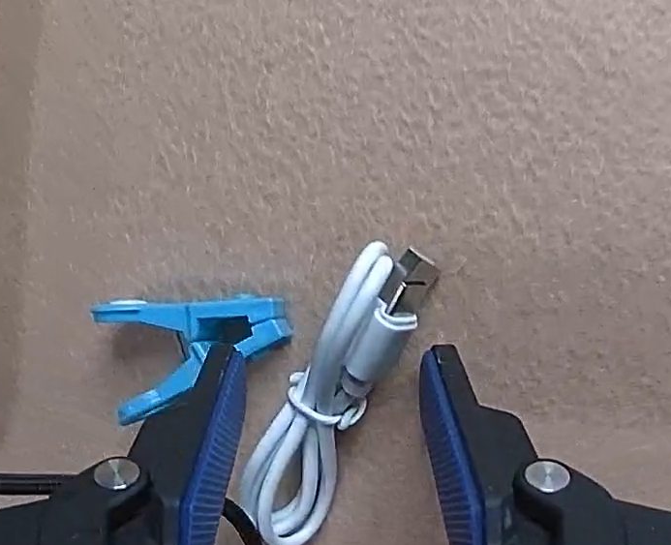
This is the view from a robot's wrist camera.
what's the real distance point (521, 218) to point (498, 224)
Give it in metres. around 0.005 metres
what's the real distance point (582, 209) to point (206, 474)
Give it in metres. around 0.092 metres
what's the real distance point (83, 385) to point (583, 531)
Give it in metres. around 0.149 metres
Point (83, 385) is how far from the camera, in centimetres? around 17.0 centimetres
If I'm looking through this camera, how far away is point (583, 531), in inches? around 2.6 inches
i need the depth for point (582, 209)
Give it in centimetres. around 12.1 centimetres
